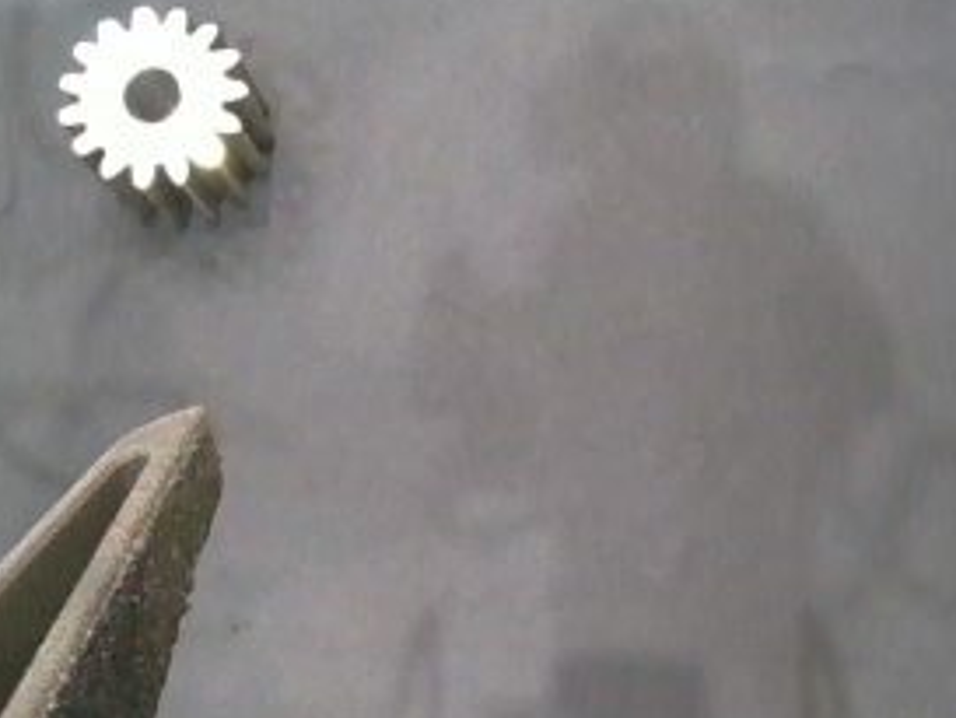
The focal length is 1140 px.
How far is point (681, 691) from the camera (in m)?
0.308
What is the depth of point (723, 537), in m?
0.312
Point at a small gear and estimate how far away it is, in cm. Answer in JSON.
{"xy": [166, 113], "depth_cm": 30.8}
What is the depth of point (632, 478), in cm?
31.5
